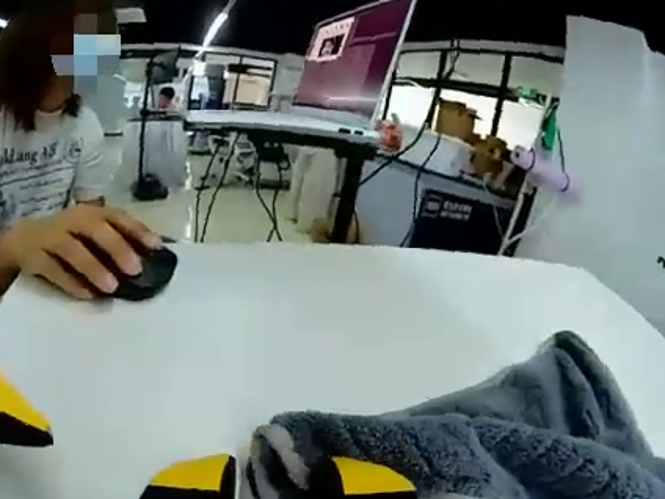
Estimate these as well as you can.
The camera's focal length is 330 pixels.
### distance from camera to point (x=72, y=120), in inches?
Roughly 19.0 in from the viewpoint.

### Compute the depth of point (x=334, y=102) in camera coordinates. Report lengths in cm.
Roughly 51.9 cm from the viewpoint.

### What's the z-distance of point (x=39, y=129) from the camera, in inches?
That's 15.8 in.

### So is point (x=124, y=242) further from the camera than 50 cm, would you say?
no

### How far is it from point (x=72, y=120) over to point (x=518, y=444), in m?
Close to 0.801 m.

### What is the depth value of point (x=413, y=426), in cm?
Approximately 12.8 cm.

